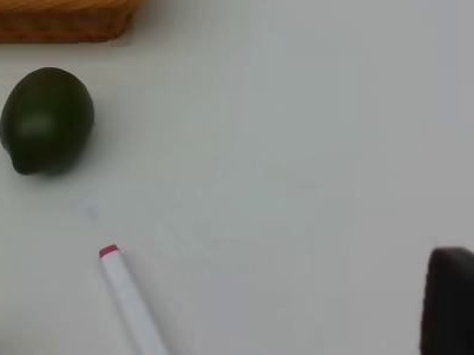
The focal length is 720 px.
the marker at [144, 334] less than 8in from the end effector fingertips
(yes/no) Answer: no
